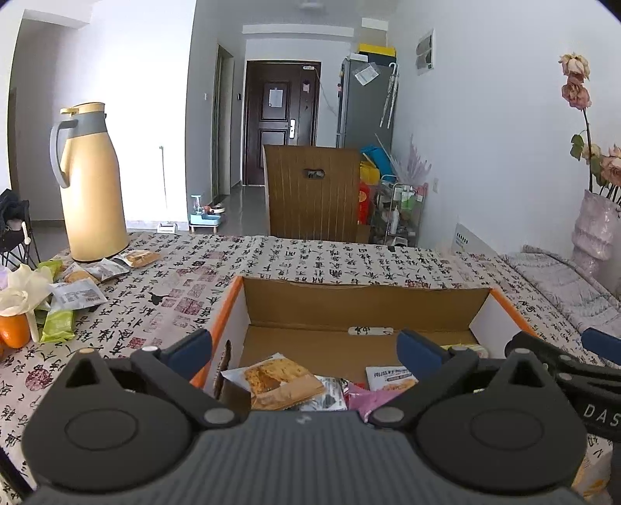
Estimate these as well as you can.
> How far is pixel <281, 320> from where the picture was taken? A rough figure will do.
approx. 0.3m
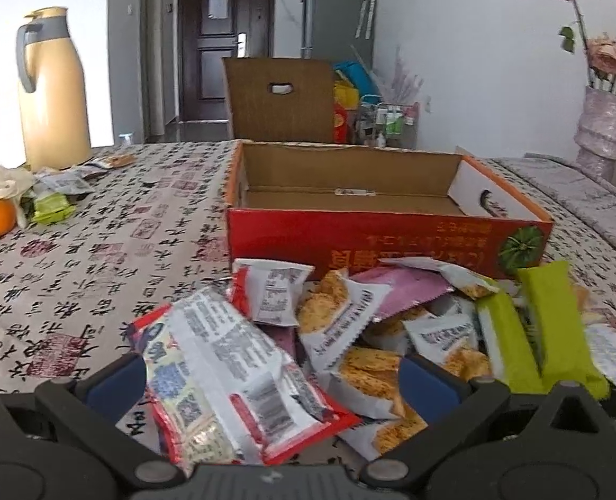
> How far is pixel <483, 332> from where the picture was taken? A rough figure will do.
approx. 0.3m
